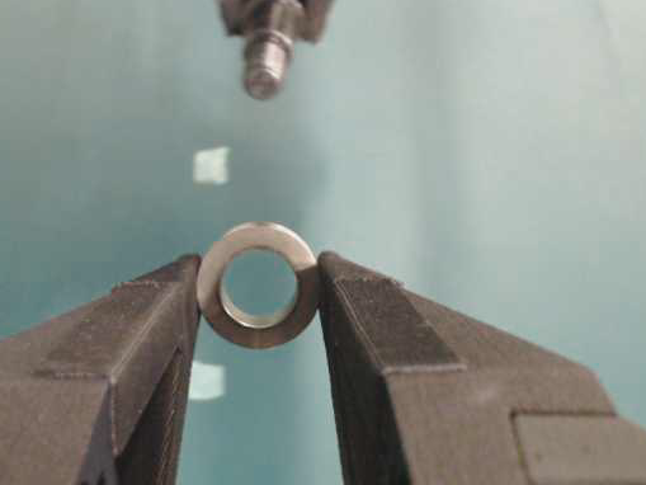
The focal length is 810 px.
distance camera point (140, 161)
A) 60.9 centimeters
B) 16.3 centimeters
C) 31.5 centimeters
C)
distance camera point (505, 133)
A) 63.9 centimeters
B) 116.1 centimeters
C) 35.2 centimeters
C)
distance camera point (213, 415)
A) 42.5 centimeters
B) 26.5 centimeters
B)
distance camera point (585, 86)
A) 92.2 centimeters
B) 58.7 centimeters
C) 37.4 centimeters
C)
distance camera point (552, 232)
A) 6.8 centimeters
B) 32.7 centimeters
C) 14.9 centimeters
B)
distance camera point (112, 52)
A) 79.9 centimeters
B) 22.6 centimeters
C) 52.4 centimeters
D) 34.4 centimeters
D)
